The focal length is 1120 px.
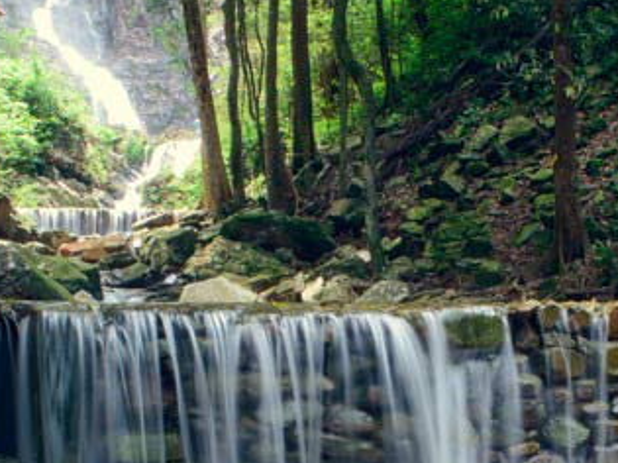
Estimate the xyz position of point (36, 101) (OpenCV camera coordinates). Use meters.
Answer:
(-7.95, -3.77, 34.14)

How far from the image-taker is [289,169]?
2060 cm

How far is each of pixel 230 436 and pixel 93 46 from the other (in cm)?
5026

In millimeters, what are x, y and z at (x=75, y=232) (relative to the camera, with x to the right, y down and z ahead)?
(-5287, 61, 26165)

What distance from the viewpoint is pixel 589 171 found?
596 inches

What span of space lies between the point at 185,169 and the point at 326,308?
1194 inches

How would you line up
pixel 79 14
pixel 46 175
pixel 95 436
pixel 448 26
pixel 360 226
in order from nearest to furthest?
pixel 95 436
pixel 360 226
pixel 448 26
pixel 46 175
pixel 79 14

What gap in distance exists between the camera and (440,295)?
13.2 meters

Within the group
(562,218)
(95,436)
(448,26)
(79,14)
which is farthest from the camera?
(79,14)

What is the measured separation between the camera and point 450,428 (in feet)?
24.2

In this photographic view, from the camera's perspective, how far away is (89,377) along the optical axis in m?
7.01

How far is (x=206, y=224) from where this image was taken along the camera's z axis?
2092 cm

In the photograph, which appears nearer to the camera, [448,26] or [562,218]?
[562,218]

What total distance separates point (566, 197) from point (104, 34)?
153ft

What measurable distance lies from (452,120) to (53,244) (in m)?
7.94

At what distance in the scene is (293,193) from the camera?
1909 centimetres

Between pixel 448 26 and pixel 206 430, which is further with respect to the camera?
pixel 448 26

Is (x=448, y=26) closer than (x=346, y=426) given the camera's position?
No

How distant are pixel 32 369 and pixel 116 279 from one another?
1045cm

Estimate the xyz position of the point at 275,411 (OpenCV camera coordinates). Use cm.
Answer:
(-21, 116, 720)

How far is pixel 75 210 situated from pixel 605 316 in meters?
20.8

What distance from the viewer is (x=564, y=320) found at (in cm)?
760

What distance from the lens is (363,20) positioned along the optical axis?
23.6 m
